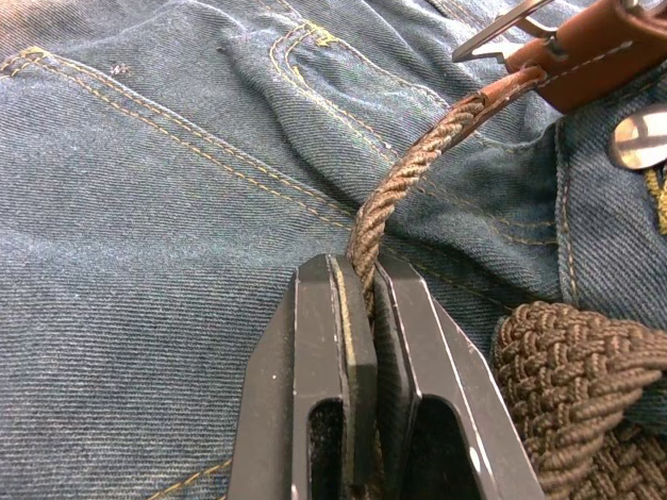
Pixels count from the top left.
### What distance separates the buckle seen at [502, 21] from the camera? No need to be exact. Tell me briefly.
About 102 millimetres.

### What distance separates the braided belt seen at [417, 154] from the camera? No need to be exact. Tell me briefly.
About 88 millimetres.

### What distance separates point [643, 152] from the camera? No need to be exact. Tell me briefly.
About 99 millimetres.

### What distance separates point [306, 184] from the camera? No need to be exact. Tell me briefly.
About 141 millimetres.

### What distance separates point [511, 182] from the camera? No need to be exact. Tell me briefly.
About 130 millimetres.

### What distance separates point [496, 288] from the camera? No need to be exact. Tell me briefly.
About 110 millimetres.

